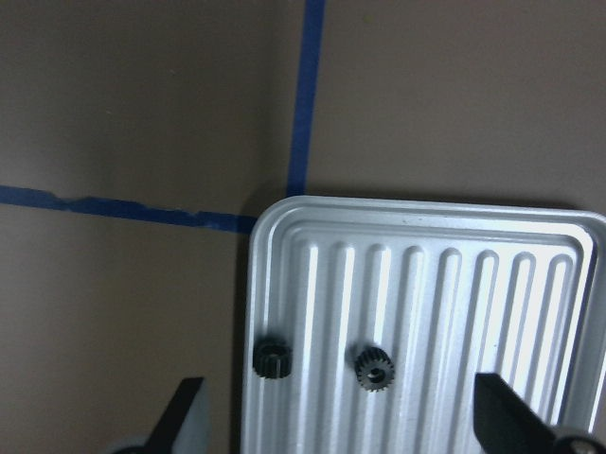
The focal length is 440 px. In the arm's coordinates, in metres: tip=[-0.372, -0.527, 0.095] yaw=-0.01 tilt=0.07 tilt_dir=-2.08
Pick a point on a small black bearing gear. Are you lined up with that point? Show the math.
Small black bearing gear: pixel (373, 364)
Going straight down, the gripper lands at: (331, 307)
Offset right in the image ≈ 0.022 m
Offset up in the image ≈ -0.029 m
Image right, in the arm's axes = (cos(yaw), sin(yaw)) = (cos(-0.01), sin(-0.01)) = (1.000, -0.010)
Image up, in the arm's axes = (-sin(yaw), cos(yaw)) = (0.010, 1.000)
Move = offset right · image right + offset up · image up = 0.022 · (1.000, -0.010) + (-0.029) · (0.010, 1.000) = (0.022, -0.029) m
Goal = tip + move = (-0.372, -0.527) + (0.022, -0.029) = (-0.350, -0.556) m
Length of the move = √(0.022² + (-0.029)²) = 0.036 m
Lined up (within 0.02 m)? 0.036 ≥ 0.02, so no
